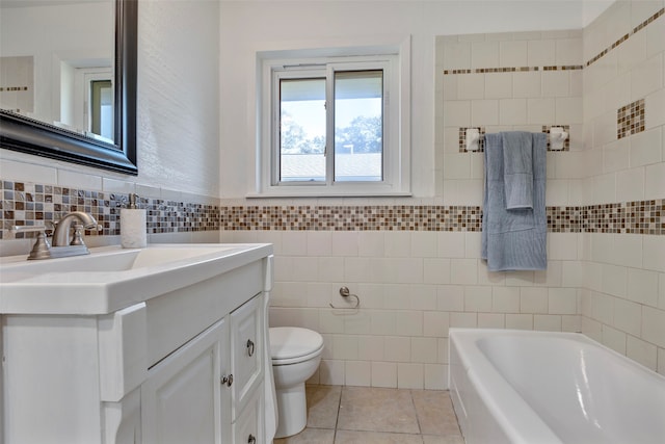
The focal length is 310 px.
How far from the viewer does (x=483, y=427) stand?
1137 mm

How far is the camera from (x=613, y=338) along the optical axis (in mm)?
1521

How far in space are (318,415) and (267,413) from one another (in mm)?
533

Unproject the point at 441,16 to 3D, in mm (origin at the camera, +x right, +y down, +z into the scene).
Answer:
(640, -1213, 1840)

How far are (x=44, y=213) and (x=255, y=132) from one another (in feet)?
4.15

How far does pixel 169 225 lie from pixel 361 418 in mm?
1346

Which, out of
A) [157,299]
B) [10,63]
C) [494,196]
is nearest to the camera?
[157,299]

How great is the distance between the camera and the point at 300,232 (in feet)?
6.34

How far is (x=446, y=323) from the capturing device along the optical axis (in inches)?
72.6

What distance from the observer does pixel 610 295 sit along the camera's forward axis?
1.55 metres

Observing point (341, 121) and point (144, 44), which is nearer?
point (144, 44)

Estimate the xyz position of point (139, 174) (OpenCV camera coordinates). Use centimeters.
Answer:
(-78, -19, 126)

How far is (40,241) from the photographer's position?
0.77 m

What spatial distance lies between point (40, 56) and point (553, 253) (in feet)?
7.80

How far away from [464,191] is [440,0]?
1132 millimetres

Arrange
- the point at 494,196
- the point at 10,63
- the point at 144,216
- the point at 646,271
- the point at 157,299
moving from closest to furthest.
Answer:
1. the point at 157,299
2. the point at 10,63
3. the point at 144,216
4. the point at 646,271
5. the point at 494,196

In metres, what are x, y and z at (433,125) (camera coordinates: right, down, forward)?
(0.60, -0.57, 1.85)

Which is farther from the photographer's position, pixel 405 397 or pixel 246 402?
pixel 405 397

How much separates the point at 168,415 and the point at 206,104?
1651 millimetres

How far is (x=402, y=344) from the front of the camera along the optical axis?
1.87 m

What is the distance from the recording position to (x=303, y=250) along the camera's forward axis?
1931 millimetres

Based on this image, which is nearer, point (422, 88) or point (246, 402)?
point (246, 402)

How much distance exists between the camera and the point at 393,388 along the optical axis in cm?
187
